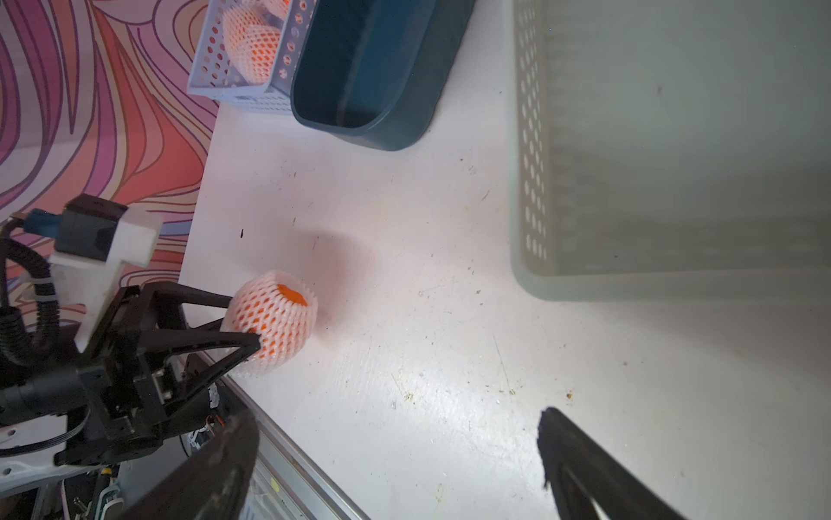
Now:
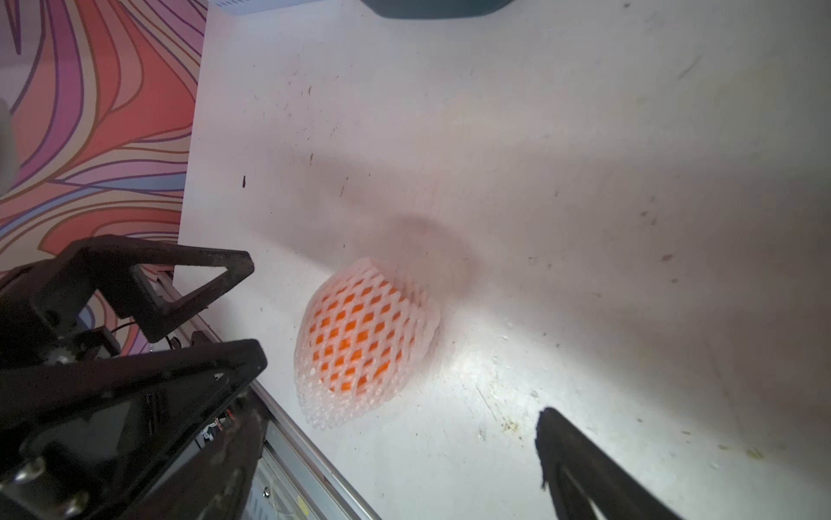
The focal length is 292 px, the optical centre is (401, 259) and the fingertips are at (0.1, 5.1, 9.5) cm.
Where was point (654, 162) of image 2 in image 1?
[472, 241]
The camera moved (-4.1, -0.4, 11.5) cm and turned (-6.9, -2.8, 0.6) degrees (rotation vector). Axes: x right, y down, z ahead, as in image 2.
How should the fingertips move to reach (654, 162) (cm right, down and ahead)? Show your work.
In image 1: (472, 241)
Lens distortion: small
Corrected for the turn = (472, 241) rotated by (6.9, 2.8, -0.6) degrees = (488, 204)
Shift in x = 488 - 654 = -166 px
Pixels from centre = 488 - 401 = 87 px
Depth = (focal length * move right - pixels from centre * move ahead) / shift = (292 * (-4.1) - 87 * 11.5) / (-166) = (-1197.2 - 1000.5) / (-166) = -2197.7 / (-166) = 13.2 cm
Right of the camera ~ 11.5 cm
Down from the camera ~ -4.1 cm
From the fingertips = (right, down, depth) - fingertips = (11.5, -4.1, 13.2) - (0.1, 5.1, 9.5) = (11.4, -9.2, 3.7) cm
Between the fingers? no
